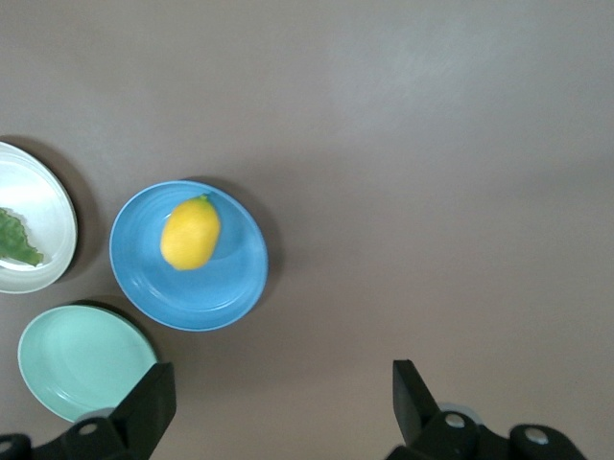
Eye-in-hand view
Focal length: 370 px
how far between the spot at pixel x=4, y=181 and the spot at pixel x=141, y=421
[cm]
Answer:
Roughly 50.4 cm
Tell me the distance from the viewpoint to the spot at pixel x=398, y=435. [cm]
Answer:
Roughly 54.6 cm
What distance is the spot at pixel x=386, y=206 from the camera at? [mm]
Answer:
Roughly 453 mm
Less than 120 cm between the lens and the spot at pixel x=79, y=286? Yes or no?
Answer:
Yes
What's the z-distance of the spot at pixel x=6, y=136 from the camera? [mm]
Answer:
Roughly 462 mm
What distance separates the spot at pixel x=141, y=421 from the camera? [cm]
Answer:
Roughly 11.9 cm
